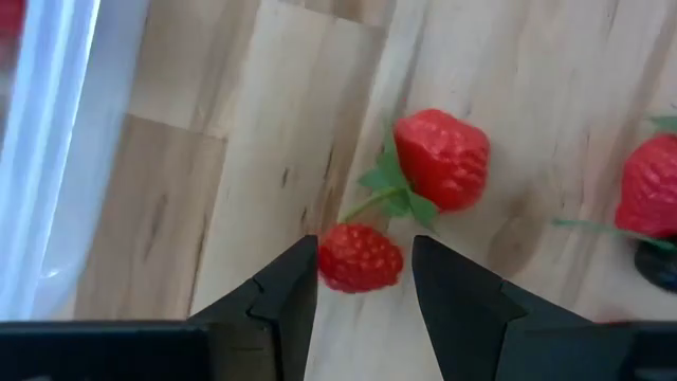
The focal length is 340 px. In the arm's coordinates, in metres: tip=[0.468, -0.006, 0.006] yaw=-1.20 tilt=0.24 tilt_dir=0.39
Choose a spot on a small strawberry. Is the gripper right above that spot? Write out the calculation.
Small strawberry: at (360, 257)
Going straight down, the gripper lands at: (372, 250)
Error right in the image ≈ -0.004 m
Error up in the image ≈ -0.002 m
Image right, in the arm's axes = (cos(yaw), sin(yaw)) = (cos(-1.20), sin(-1.20)) = (0.362, -0.932)
Image up, in the arm's axes = (-sin(yaw), cos(yaw)) = (0.932, 0.362)
Move = error right · image right + error up · image up = -0.004 · (0.362, -0.932) + (-0.002) · (0.932, 0.362) = (-0.003, 0.003) m
New position = tip + move = (0.468, -0.006) + (-0.003, 0.003) = (0.465, -0.003) m
Distance to move = √((-0.003)² + 0.003²) = 0.004 m
Lined up (within 0.02 m)? 0.004 < 0.02, so yes
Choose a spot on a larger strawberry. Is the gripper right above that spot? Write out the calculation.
Larger strawberry: at (442, 159)
Going straight down, the gripper lands at: (372, 250)
Error right in the image ≈ 0.019 m
Error up in the image ≈ 0.030 m
Image right, in the arm's axes = (cos(yaw), sin(yaw)) = (cos(-1.20), sin(-1.20)) = (0.362, -0.932)
Image up, in the arm's axes = (-sin(yaw), cos(yaw)) = (0.932, 0.362)
Move = error right · image right + error up · image up = 0.019 · (0.362, -0.932) + 0.030 · (0.932, 0.362) = (0.035, -0.007) m
New position = tip + move = (0.468, -0.006) + (0.035, -0.007) = (0.503, -0.013) m
Distance to move = √(0.035² + (-0.007)²) = 0.036 m
Lined up (within 0.02 m)? 0.036 ≥ 0.02, so no
